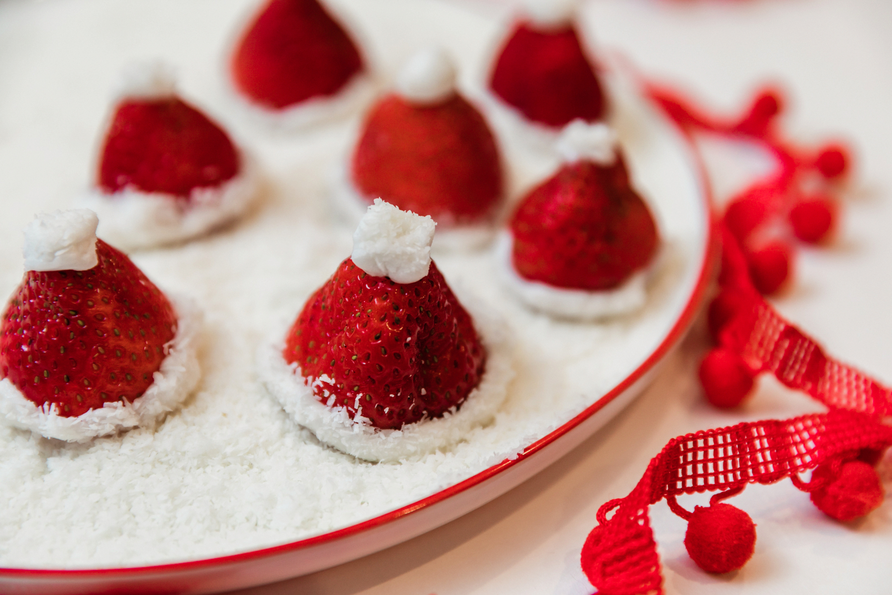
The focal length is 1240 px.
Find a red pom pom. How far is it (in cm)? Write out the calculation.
Position in the image: (847, 491)
Edges: (811, 494), (882, 488)
Size in the image = sqrt((882 - 811)^2 + (494 - 488)^2) = 71 px
Real size: about 1.3 cm
Distance = focal length * real size / size in the image = 1240 * 1.3 / 71 = 22.7 cm
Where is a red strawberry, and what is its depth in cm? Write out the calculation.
Position in the image: (386, 346)
Edges: (292, 326), (482, 367)
Size in the image = sqrt((482 - 292)^2 + (367 - 326)^2) = 194 px
Real size: about 3.5 cm
Distance = focal length * real size / size in the image = 1240 * 3.5 / 194 = 22.4 cm
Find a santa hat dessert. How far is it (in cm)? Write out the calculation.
Position in the image: (389, 349)
Edges: (389, 204), (389, 460)
Size in the image = 460 - 204 = 256 px
Real size: about 4.6 cm
Distance = focal length * real size / size in the image = 1240 * 4.6 / 256 = 22.3 cm
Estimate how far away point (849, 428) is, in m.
0.24
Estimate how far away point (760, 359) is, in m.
0.26
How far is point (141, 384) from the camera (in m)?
0.23
